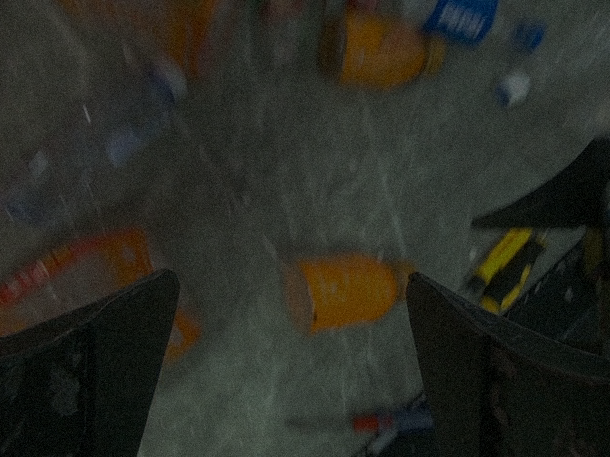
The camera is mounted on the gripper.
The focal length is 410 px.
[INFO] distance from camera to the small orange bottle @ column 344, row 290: 0.332 metres.
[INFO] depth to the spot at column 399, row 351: 0.406 metres.
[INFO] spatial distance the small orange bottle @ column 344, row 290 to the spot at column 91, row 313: 0.248 metres.
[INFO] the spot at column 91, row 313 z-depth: 0.100 metres.
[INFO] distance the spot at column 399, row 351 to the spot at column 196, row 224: 0.232 metres.
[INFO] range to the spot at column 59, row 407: 0.079 metres.
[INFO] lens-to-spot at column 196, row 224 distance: 0.372 metres.
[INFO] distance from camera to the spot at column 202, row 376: 0.360 metres.
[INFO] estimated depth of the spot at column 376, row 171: 0.419 metres.
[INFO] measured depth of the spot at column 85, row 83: 0.361 metres.
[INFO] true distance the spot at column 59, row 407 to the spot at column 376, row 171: 0.372 metres.
